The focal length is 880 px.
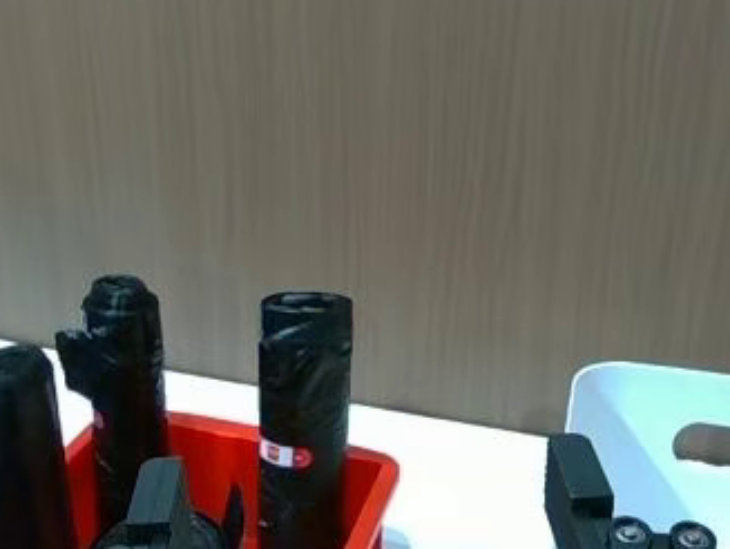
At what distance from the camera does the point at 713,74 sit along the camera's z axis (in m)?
0.51

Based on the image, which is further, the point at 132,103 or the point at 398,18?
the point at 132,103

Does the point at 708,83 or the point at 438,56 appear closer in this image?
the point at 708,83

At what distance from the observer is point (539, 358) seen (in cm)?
61.0

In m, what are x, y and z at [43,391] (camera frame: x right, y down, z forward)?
(-0.134, 0.048, 0.368)

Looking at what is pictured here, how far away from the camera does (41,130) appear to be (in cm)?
65.4

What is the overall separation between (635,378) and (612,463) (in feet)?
0.17

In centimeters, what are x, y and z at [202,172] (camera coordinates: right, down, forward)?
(-11.8, -7.4, 62.9)

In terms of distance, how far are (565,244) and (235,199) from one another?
23.3 centimetres

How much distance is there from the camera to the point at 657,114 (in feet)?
1.73

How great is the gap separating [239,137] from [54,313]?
0.766 feet

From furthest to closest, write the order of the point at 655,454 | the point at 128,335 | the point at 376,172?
the point at 376,172 → the point at 655,454 → the point at 128,335

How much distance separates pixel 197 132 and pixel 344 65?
0.12 m

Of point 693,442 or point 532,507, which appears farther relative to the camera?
point 693,442

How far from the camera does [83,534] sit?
48.3cm

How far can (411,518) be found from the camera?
0.55 meters

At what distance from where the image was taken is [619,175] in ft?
1.79

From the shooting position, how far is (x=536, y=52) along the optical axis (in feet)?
1.74

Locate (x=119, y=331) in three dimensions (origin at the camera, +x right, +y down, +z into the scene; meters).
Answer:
(-0.123, 0.028, 0.443)

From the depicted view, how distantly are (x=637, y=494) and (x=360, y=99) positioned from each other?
29.3 cm

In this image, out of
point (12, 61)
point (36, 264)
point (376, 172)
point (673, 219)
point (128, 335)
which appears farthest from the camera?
point (36, 264)

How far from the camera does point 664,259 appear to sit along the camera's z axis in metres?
0.56

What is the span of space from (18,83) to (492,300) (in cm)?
38.4
